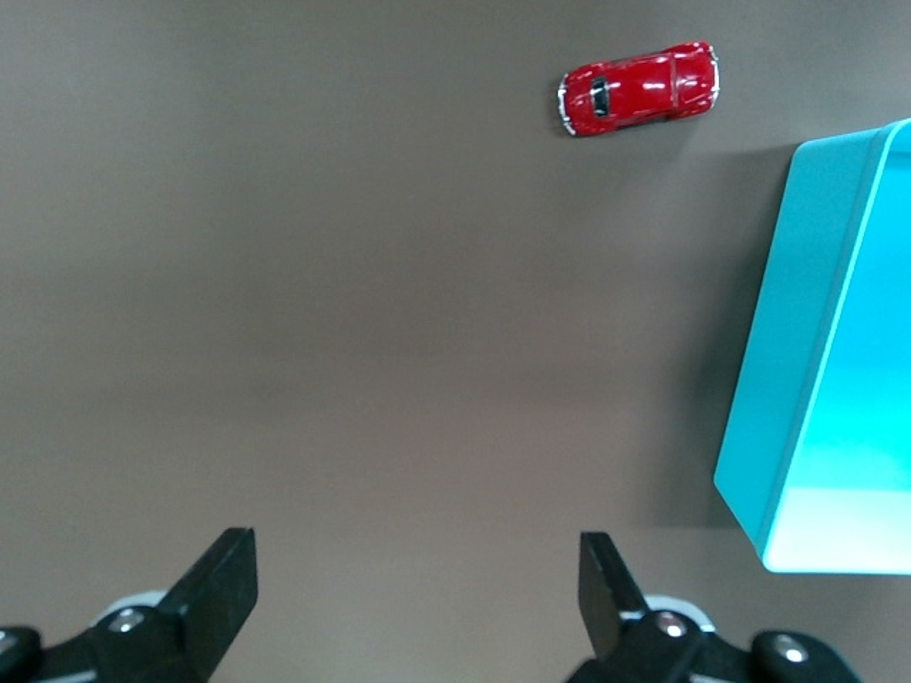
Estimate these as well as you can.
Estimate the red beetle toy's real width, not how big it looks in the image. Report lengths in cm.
~4.2 centimetres
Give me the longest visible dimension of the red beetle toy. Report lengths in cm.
~11.0 centimetres
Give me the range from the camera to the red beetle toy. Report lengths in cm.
~36.5 centimetres
